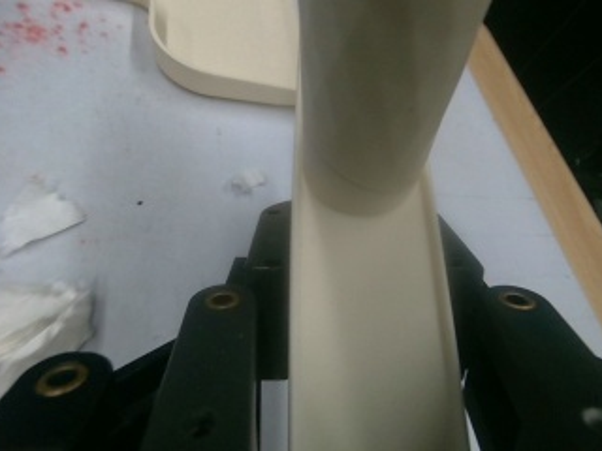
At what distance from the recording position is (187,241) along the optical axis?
0.187 m

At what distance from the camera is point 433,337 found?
0.072m

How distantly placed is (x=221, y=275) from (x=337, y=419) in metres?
0.128

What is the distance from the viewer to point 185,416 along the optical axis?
51mm

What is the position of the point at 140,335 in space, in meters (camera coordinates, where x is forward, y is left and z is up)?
(0.161, 0.063, -0.043)

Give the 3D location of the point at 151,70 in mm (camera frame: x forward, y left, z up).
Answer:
(231, 84, 87)

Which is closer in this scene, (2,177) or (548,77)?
(2,177)

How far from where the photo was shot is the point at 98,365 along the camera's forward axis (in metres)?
0.063

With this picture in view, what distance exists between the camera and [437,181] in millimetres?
267

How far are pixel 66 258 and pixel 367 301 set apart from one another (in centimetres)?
13.9

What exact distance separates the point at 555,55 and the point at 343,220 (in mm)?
1366

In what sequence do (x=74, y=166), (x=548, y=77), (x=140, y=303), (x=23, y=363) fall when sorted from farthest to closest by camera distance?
(x=548, y=77), (x=74, y=166), (x=140, y=303), (x=23, y=363)

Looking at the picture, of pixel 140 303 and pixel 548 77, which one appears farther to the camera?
pixel 548 77

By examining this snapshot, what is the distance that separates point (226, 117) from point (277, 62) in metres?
0.064

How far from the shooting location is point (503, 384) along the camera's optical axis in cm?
5.9

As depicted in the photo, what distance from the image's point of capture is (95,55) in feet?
0.731

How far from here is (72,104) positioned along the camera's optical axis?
0.203m

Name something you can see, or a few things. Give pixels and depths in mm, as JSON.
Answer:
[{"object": "dustpan", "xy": [226, 47], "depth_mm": 261}, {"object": "brush handle", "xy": [369, 245], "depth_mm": 84}]
